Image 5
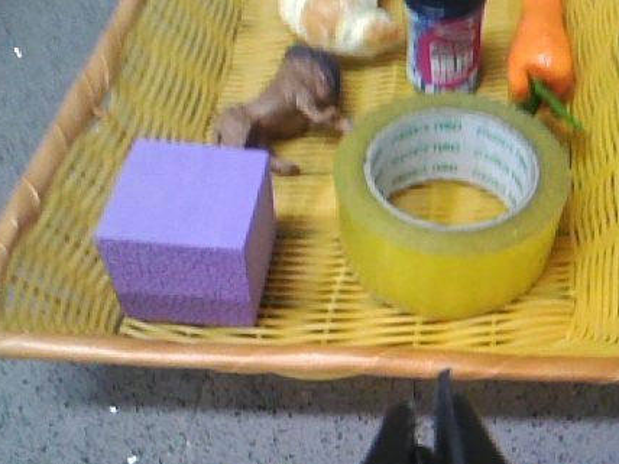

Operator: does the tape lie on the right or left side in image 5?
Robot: right
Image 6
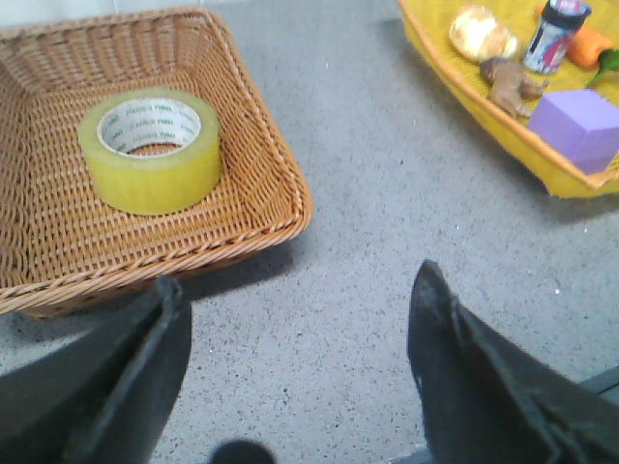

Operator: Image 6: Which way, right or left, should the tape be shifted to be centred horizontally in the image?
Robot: right
